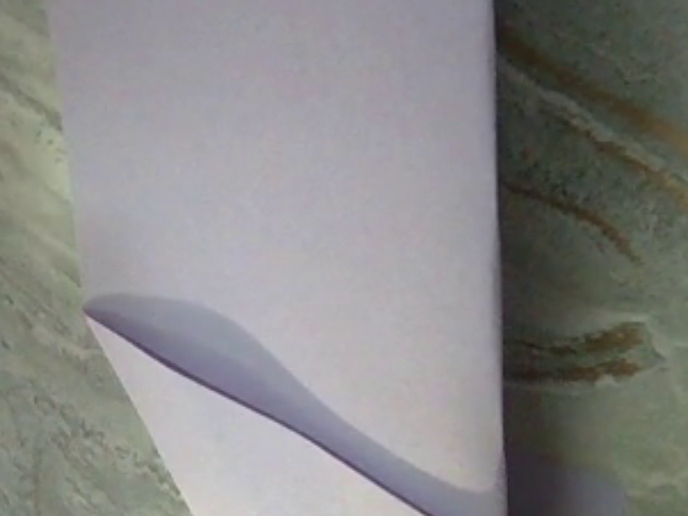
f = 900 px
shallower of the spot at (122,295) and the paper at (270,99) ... paper at (270,99)
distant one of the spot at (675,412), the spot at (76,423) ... spot at (76,423)
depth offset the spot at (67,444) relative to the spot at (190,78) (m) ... 0.045
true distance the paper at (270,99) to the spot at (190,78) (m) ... 0.016
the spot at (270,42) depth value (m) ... 0.117
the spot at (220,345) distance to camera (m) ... 0.137
